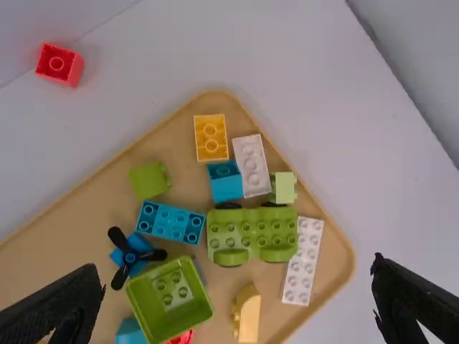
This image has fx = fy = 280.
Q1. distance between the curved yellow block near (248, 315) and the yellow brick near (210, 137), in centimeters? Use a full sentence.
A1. The distance from the curved yellow block near (248, 315) to the yellow brick near (210, 137) is 18.5 cm.

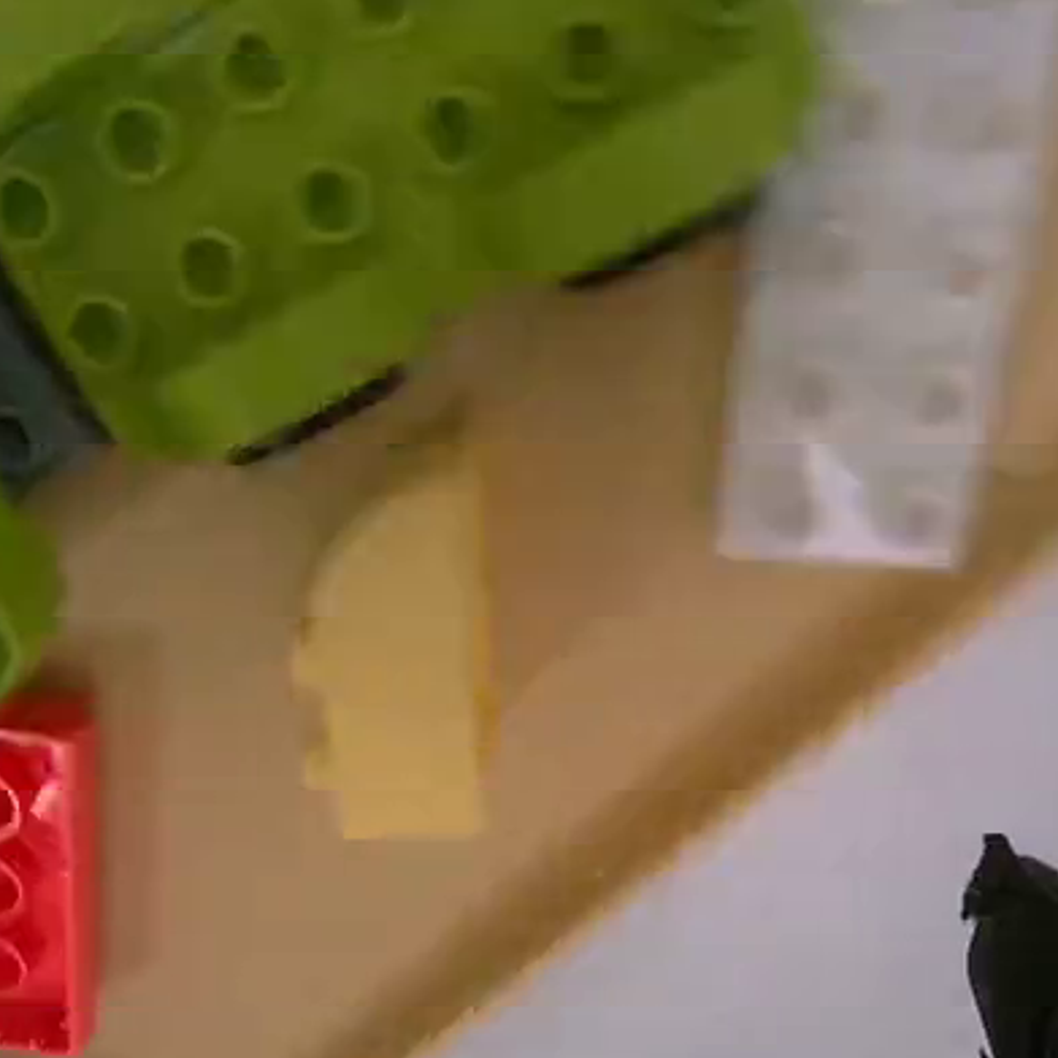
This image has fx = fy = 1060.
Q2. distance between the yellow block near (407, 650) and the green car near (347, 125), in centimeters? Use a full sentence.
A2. The distance from the yellow block near (407, 650) to the green car near (347, 125) is 6.4 cm.

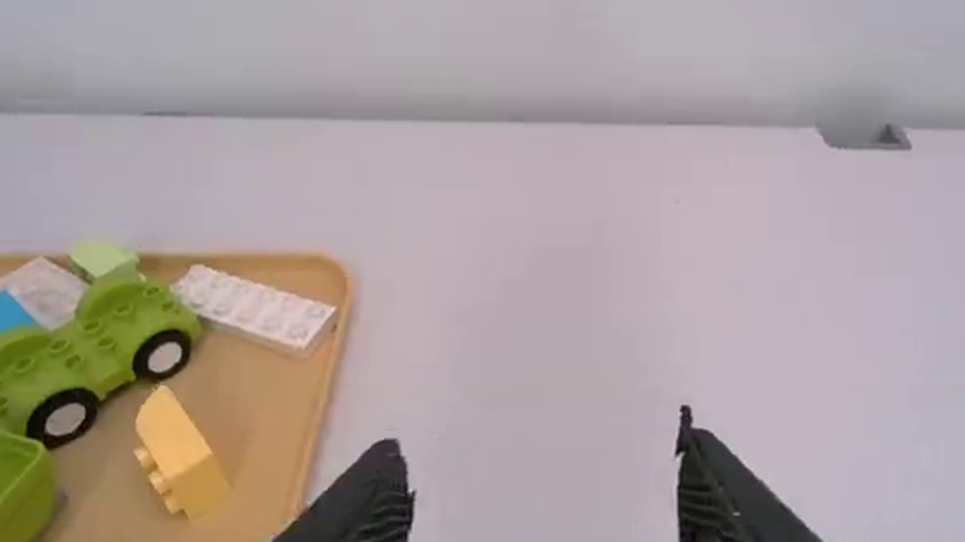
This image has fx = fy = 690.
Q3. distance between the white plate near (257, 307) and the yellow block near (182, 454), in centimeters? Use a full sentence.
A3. The distance from the white plate near (257, 307) to the yellow block near (182, 454) is 10.7 cm.

